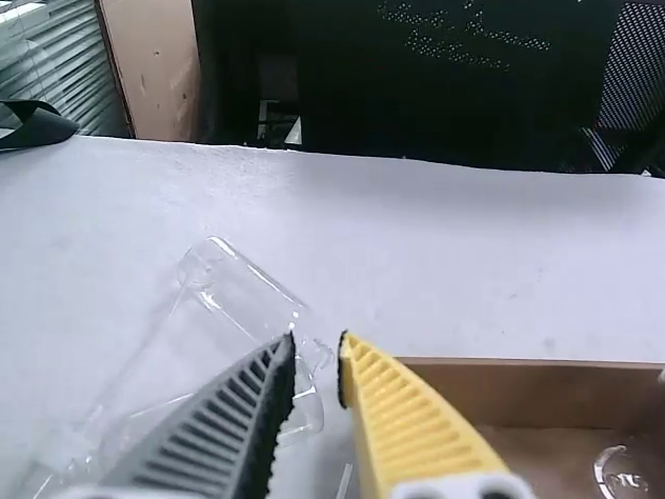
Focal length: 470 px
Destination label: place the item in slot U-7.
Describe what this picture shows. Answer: A gripper with one grey and one yellow ribbed finger reaches over a white surface with clear plastic bottles and an open brown box, with a dark backdrop behind.
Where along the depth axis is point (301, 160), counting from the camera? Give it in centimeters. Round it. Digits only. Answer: 45
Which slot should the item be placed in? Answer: Slot U-7.
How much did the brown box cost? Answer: The photo can't tell that.
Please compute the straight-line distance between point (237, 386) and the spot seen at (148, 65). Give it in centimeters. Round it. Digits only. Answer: 95
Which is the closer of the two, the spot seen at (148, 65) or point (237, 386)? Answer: point (237, 386)
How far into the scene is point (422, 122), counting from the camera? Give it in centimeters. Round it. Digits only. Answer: 54
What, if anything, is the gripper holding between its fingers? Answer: The gripper isn't holding anything between its fingers.
